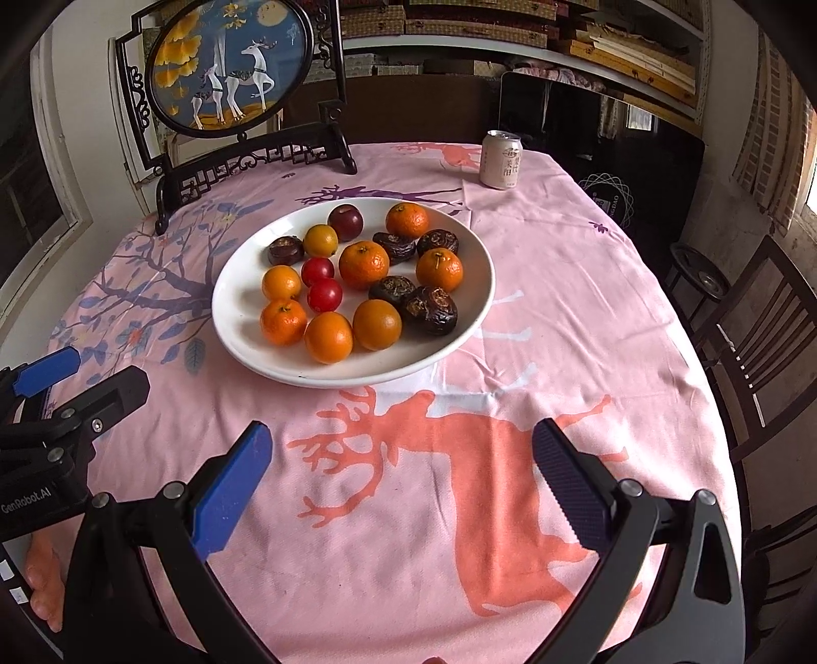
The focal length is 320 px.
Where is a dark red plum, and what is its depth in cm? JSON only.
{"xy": [346, 221], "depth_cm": 31.4}
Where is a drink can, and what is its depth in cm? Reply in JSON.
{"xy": [502, 160], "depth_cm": 41.1}
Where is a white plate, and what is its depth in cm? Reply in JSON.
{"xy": [240, 332], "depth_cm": 24.1}
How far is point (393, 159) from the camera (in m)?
0.539
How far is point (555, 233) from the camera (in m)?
0.354
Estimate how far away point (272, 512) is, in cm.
16.6
